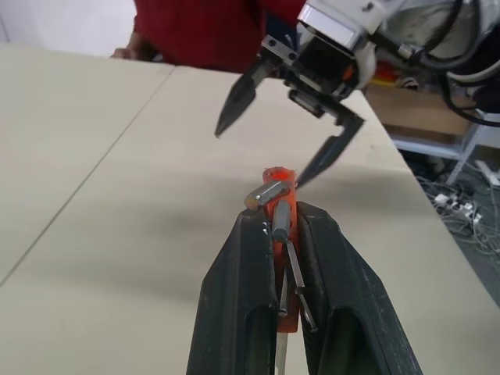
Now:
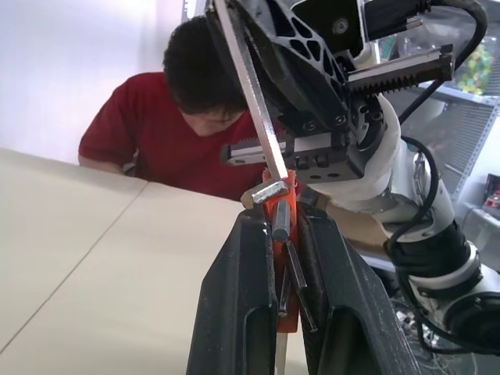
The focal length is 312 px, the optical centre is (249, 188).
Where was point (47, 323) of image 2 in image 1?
[105, 180]
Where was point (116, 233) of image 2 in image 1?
[153, 112]
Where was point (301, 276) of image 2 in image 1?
on the gripper
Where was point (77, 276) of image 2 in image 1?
[123, 145]
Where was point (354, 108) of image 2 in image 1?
moved
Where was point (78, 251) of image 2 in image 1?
[120, 127]
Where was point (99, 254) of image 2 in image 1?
[140, 128]
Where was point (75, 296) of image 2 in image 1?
[124, 160]
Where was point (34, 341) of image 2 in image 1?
[98, 192]
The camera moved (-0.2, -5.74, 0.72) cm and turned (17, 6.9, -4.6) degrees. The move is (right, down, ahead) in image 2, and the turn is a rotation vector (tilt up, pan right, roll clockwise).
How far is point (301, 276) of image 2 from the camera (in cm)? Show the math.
Match in image 1: it moves with the camera, so can't triangulate
Depth ≈ 6.9 cm
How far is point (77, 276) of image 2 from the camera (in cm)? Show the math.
Match in image 1: (123, 145)
Lens distortion: small
With the camera's turn undone = (123, 145) rotated by (-17, -6.9, 4.6) degrees = (77, 226)
Parallax in y = 226 − 276 = -50 px
Pixels from centre = 226 − 188 = 38 px
Depth = (focal length × move down − pixels from centre × move ahead) / parallax = (312 × (-5.74) − 38 × 0.72) / (-50) = (-1790.88 − 27.36) / (-50) = -1818.24 / (-50) = 36.4 cm
